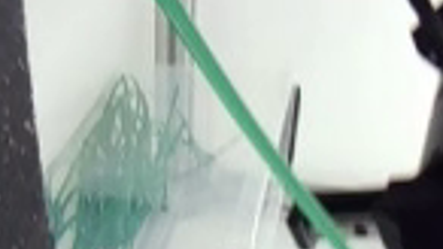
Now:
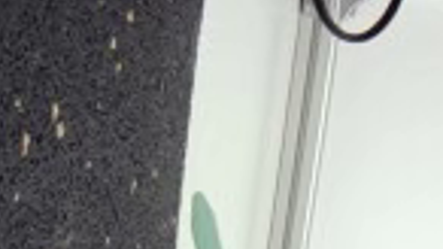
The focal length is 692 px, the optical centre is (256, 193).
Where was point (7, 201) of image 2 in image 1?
out of view
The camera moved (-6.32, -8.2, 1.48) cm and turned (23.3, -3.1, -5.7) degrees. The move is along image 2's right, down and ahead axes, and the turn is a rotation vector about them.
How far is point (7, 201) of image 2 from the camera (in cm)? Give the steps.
Same point in image 1: out of view, so can't triangulate
Depth by eye ≈ 21.9 cm
